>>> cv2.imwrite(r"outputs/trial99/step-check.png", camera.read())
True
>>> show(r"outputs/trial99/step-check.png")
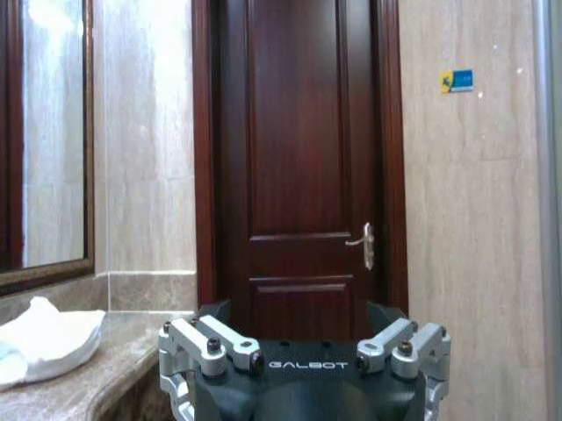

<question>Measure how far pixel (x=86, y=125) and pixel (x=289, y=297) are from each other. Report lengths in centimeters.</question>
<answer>~92 cm</answer>
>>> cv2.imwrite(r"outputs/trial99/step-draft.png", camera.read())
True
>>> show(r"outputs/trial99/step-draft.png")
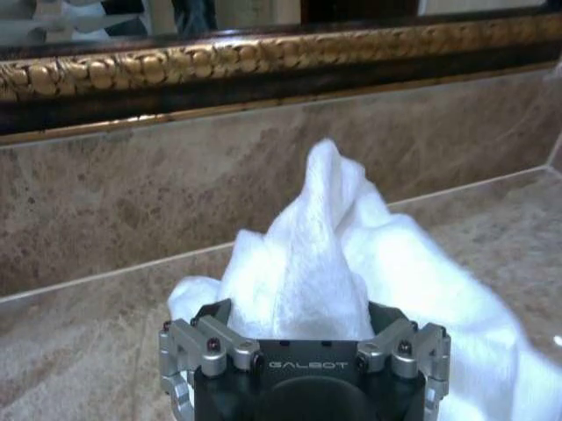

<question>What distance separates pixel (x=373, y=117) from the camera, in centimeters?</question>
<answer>~31 cm</answer>
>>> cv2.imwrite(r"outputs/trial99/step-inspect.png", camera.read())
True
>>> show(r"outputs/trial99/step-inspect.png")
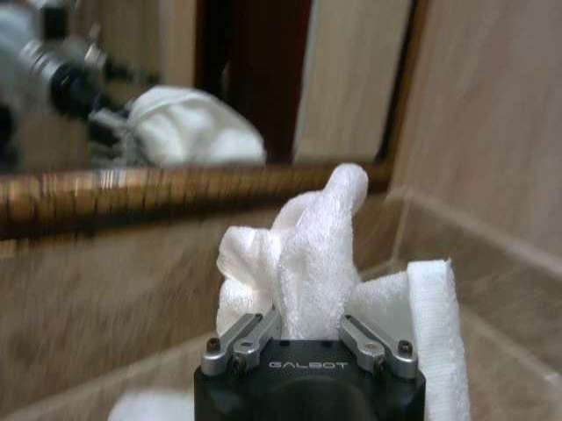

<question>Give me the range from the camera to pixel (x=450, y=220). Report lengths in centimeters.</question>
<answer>~51 cm</answer>
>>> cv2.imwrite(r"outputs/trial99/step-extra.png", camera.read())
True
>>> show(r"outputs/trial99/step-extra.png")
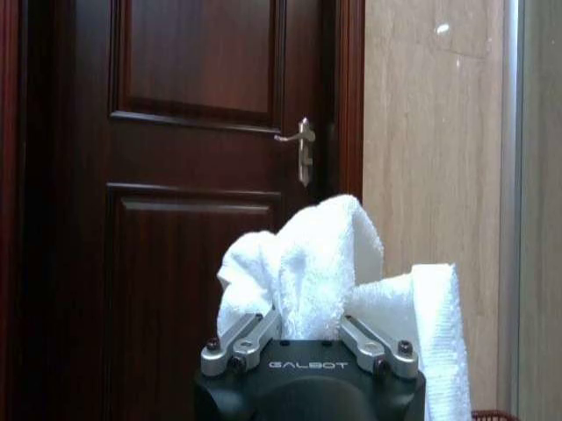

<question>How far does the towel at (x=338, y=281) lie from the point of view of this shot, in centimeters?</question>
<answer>~17 cm</answer>
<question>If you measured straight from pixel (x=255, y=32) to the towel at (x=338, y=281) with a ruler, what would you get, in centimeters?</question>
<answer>~76 cm</answer>
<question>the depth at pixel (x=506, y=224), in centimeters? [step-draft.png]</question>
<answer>~36 cm</answer>
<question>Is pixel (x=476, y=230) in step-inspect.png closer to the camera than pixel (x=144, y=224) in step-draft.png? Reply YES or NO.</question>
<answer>NO</answer>
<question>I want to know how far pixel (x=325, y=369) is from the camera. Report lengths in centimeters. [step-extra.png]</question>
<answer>~12 cm</answer>
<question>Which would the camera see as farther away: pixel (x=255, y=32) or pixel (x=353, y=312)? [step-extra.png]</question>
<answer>pixel (x=255, y=32)</answer>
